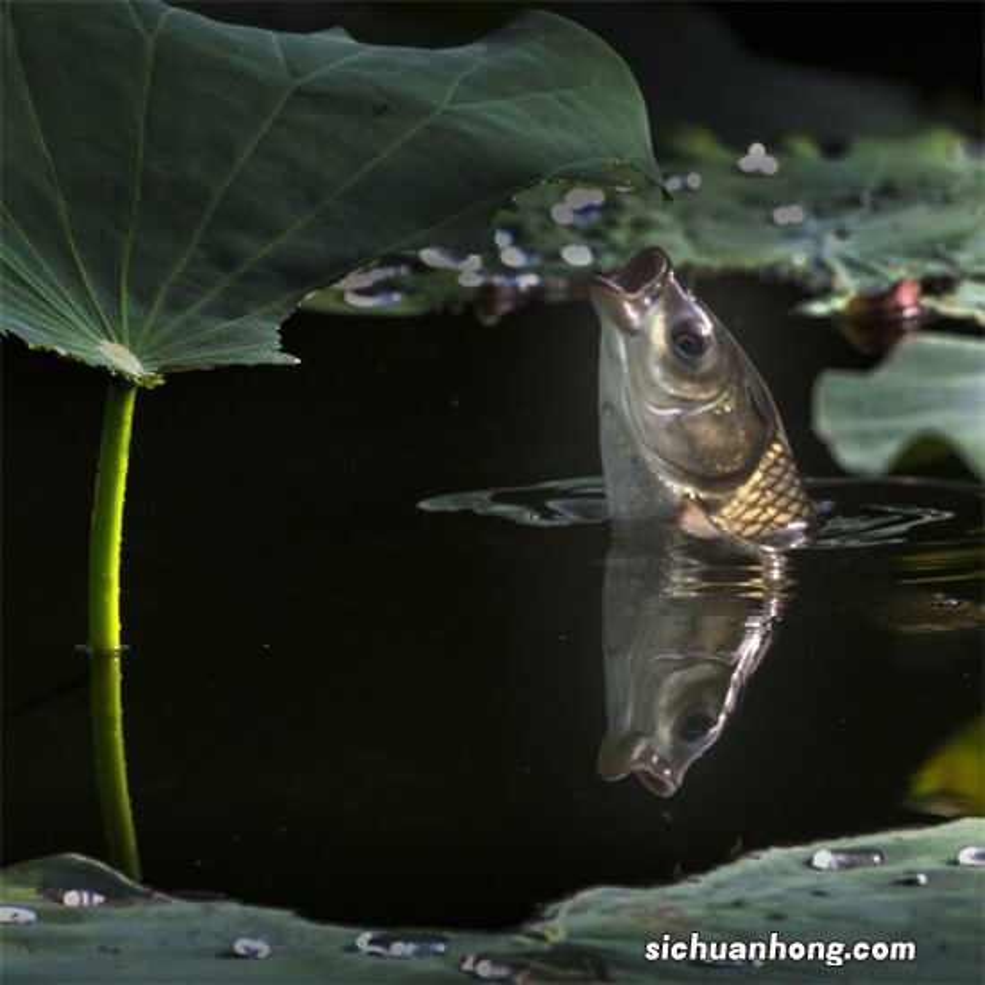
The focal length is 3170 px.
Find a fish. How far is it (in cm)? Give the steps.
Pixel: (690, 416)
Edge pixels: (615, 276), (762, 552)
Span in the image = sqrt((762 - 615)^2 + (552 - 276)^2) = 313 px
Physical span ≈ 13.0 cm
Distance = focal length * physical span / span in the image = 3170 * 13.0 / 313 = 131.7 cm
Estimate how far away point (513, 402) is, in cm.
153.7
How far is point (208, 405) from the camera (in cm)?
152.1
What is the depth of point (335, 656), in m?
1.16
